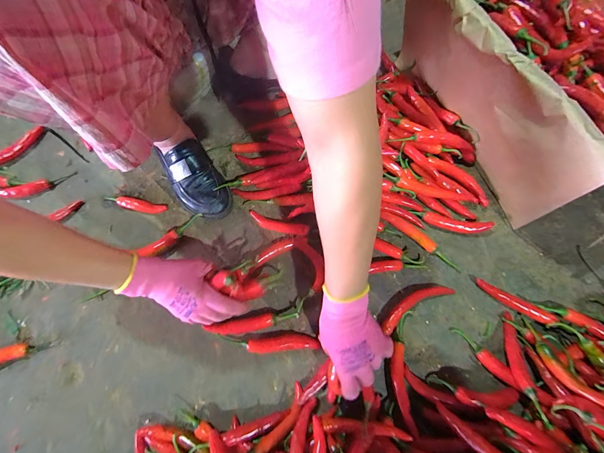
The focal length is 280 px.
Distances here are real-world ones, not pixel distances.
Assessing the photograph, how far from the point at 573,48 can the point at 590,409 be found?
1.665 feet

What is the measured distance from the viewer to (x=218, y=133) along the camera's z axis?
0.606 m

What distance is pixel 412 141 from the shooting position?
546mm

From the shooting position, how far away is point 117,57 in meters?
0.228

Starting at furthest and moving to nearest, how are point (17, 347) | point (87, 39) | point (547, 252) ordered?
point (547, 252) > point (17, 347) > point (87, 39)

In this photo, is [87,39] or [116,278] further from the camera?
[116,278]

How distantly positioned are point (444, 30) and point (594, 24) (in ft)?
0.672

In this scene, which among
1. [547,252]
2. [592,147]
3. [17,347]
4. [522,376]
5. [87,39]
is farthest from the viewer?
[547,252]

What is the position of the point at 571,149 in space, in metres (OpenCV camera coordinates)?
(0.355, -0.102, 0.375)

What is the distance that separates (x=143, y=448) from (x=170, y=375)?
0.097 m

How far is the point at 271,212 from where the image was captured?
55.5cm

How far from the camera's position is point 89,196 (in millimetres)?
561

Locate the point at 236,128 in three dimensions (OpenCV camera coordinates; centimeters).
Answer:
(-14.2, -21.3, 61.8)

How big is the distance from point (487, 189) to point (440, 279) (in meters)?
0.220

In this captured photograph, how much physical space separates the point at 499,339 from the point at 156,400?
57.8 cm

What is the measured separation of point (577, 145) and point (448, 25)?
0.899ft

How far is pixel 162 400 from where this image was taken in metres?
0.455

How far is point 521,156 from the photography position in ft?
1.499

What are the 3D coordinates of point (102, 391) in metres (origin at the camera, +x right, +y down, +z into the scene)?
(-0.324, 0.267, 0.460)

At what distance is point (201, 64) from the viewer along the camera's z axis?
0.543 m

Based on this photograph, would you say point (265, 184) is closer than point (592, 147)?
No

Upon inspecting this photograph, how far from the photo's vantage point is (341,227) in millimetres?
299

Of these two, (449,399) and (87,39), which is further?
(449,399)
